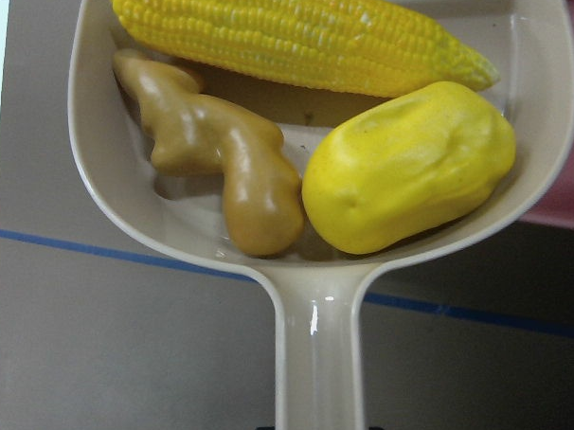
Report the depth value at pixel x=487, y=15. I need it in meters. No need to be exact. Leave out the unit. 0.22
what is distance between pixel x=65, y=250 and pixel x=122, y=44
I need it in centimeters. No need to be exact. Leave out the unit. 37
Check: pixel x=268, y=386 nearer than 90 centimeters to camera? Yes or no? Yes
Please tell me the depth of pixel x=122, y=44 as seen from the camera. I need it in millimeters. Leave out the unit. 214
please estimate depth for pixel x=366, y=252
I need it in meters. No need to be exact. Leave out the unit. 0.18
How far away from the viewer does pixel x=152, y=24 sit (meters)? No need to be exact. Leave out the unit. 0.19
